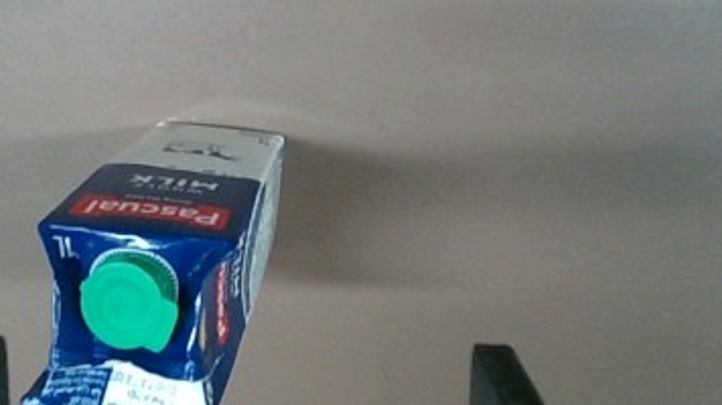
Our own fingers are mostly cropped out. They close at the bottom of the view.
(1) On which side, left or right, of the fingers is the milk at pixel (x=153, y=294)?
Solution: left
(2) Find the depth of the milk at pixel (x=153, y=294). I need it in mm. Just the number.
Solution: 264
